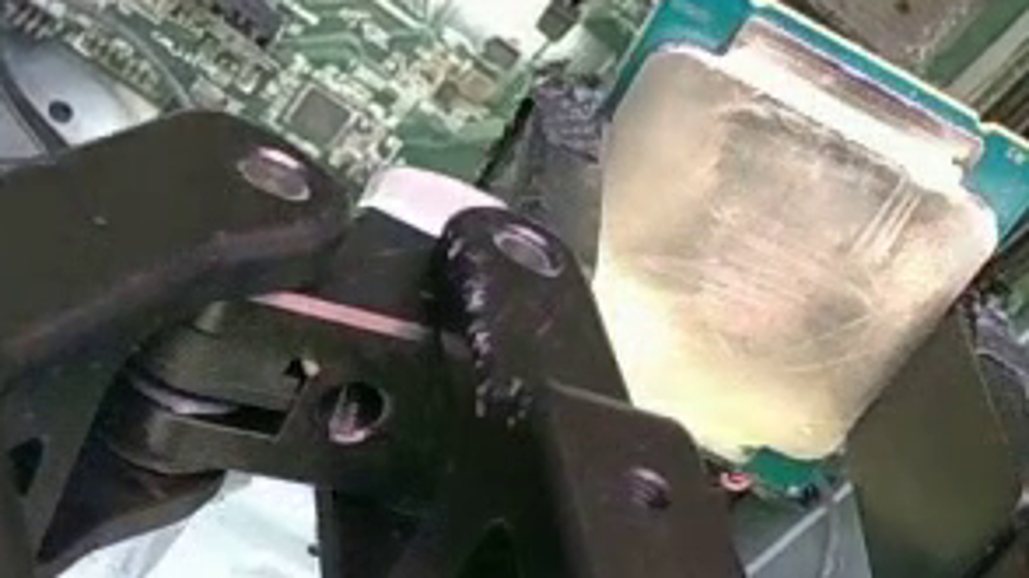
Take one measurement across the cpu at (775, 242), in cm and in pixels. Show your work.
Real span ≈ 4.1 cm
Edges: (604, 143), (928, 331)
Span in pixels = √((928 − 604)² + (331 − 143)²) = 375 px
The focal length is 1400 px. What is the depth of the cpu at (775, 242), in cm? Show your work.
Depth = focal length × real span ÷ span in pixels = 1400 × 4.1 ÷ 375 = 15.3 cm
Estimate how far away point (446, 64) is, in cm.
31.0
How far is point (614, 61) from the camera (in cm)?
30.9
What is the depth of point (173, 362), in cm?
9.8
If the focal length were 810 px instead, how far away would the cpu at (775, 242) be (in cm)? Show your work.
Depth = focal length × real span ÷ span in pixels = 810 × 4.1 ÷ 375 = 8.9 cm
